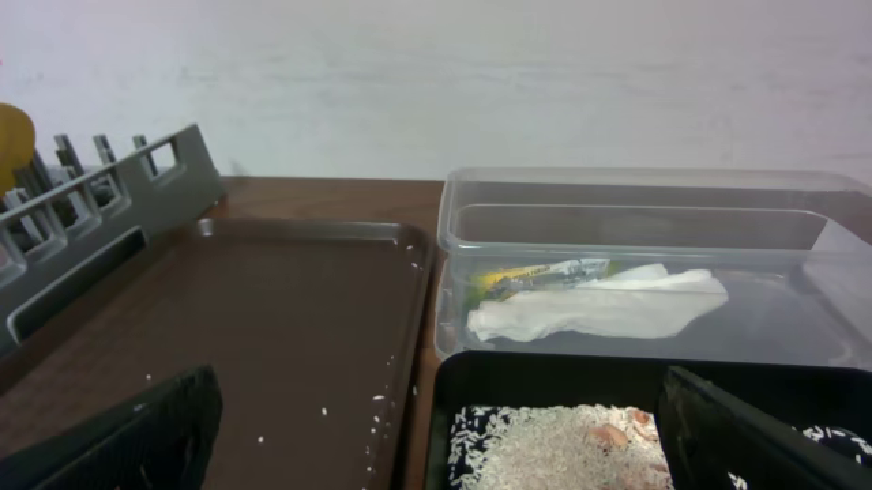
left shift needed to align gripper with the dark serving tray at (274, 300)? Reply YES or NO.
YES.
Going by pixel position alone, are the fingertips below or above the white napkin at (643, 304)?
Below.
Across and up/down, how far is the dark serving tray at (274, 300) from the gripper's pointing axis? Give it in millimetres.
Left by 141 millimetres and down by 137 millimetres.
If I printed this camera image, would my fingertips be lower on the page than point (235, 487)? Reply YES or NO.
NO.
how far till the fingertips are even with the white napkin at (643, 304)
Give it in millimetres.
218 millimetres.
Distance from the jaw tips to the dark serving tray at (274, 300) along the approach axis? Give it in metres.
0.263 metres.
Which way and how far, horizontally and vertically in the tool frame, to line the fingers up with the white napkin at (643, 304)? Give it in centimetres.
Right by 16.2 centimetres and down by 11.2 centimetres.
